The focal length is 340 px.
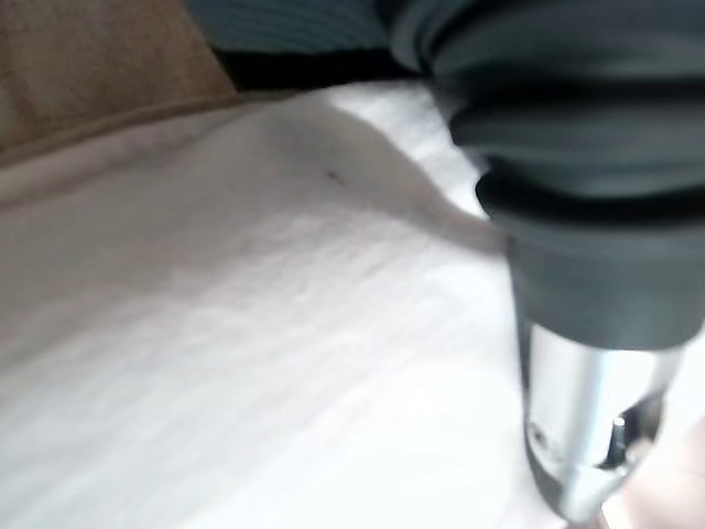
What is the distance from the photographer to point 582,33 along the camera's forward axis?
0.304 ft

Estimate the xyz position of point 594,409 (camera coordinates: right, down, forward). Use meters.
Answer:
(0.109, 0.058, 0.161)

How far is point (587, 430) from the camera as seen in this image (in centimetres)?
16.6

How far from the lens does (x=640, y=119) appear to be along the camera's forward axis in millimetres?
97

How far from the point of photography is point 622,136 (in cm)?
9.9

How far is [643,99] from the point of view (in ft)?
0.313

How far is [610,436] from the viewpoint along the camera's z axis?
167 millimetres

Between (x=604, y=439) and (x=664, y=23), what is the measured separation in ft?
0.552

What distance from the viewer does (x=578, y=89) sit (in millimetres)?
100

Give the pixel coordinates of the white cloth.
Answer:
(221, 363)

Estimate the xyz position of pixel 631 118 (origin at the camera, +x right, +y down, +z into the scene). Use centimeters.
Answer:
(7.6, -4.7, 9.7)

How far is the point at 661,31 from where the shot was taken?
3.41 inches
